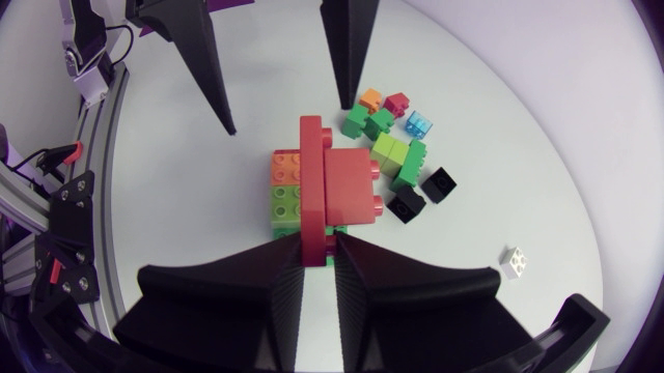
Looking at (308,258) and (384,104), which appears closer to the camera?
(308,258)

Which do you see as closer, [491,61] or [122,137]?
[122,137]

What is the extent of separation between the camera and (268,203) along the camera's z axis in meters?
0.241

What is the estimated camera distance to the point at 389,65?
0.394 metres

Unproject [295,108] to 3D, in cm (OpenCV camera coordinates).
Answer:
(-3.8, -9.0, 31.0)

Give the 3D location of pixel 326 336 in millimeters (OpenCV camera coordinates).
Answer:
(3, 150, 182)

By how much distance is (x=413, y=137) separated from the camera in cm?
30.9

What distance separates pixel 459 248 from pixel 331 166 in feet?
0.712

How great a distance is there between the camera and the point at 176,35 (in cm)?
7.7

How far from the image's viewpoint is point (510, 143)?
34.4 cm

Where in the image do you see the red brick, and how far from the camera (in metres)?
[350, 187], 0.116 metres

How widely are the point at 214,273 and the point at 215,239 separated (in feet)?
0.603

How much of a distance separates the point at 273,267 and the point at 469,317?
55mm

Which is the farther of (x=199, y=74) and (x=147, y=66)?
(x=147, y=66)

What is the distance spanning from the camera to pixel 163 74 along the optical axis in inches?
13.02

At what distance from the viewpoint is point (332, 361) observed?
16.9 centimetres

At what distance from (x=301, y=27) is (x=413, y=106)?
29.7 cm

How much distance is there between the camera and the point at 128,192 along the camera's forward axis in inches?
8.71
